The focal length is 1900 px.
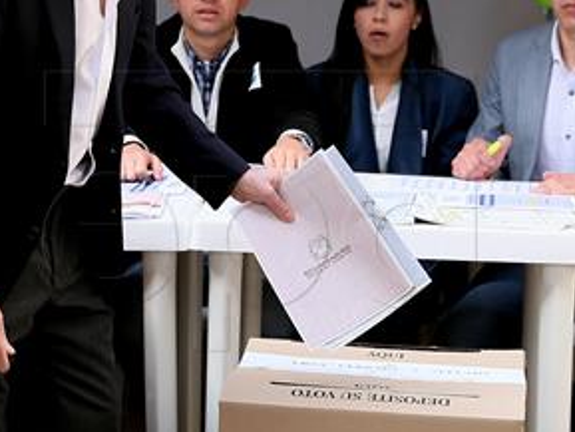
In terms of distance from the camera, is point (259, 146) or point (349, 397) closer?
point (349, 397)

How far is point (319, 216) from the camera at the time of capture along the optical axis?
3042 millimetres

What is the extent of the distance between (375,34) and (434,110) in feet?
0.73

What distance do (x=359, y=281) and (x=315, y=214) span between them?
141 millimetres

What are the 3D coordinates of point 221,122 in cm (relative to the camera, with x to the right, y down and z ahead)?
(-15, -21, 428)

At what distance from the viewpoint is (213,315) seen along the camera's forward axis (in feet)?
11.8

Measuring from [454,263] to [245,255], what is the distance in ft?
2.86

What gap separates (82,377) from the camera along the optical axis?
311 centimetres

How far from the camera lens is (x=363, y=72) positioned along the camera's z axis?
14.5 feet

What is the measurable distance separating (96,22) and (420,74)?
1673 mm

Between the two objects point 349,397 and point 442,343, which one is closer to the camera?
point 349,397

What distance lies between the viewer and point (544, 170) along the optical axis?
4188mm

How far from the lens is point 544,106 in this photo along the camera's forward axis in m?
4.17

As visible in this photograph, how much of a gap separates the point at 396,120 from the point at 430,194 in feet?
1.85

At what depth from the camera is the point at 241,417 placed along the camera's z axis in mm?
3010

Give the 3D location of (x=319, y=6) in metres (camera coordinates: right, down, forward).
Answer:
(0.10, -0.66, 6.00)

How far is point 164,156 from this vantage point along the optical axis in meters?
3.16

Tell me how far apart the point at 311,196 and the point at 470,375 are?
409 mm

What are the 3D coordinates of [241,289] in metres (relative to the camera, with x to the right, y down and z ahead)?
(-0.09, 0.14, 3.73)

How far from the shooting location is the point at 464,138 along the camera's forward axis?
14.4 feet

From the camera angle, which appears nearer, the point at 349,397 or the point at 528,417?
the point at 349,397
